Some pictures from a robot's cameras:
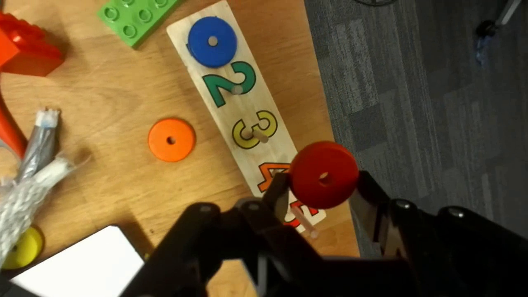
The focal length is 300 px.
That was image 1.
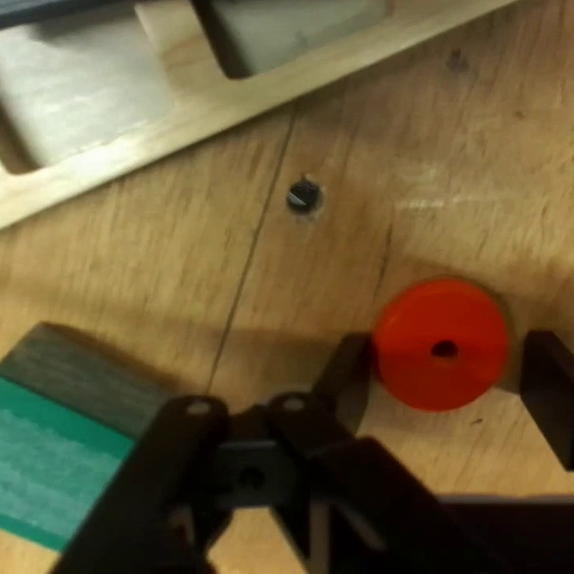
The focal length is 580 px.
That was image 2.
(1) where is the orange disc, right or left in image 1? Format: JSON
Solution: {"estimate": "left"}
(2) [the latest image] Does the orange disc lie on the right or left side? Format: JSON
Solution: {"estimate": "right"}
